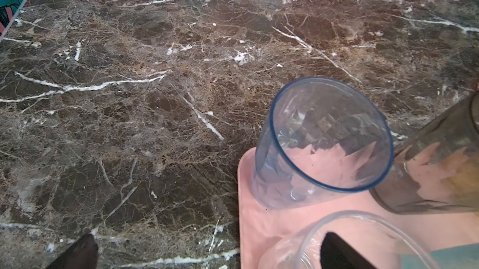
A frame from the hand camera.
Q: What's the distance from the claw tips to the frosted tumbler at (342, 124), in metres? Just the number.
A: 0.149
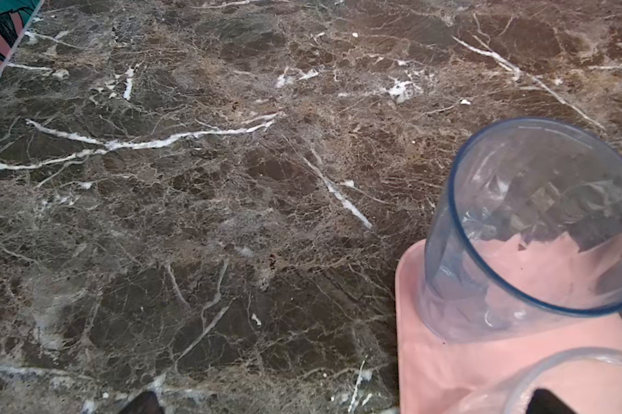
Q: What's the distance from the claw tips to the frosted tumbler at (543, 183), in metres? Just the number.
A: 0.145
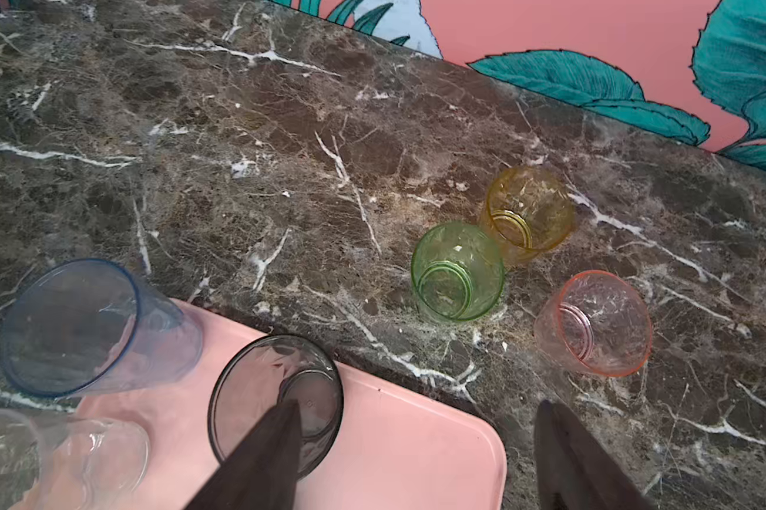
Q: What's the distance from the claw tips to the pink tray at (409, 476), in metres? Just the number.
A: 0.324
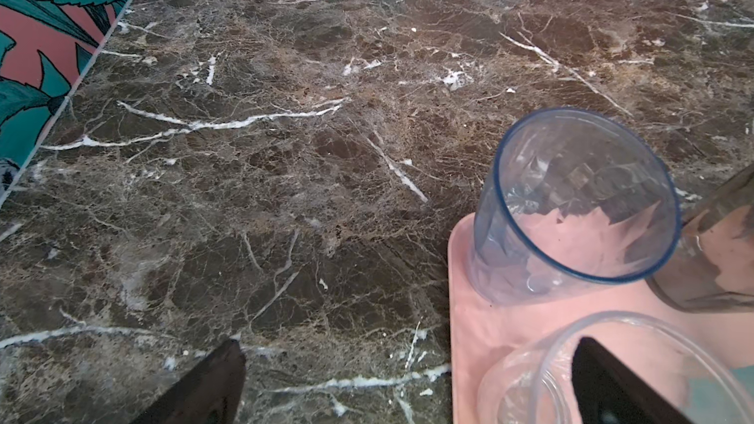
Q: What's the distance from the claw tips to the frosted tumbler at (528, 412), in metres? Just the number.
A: 0.055
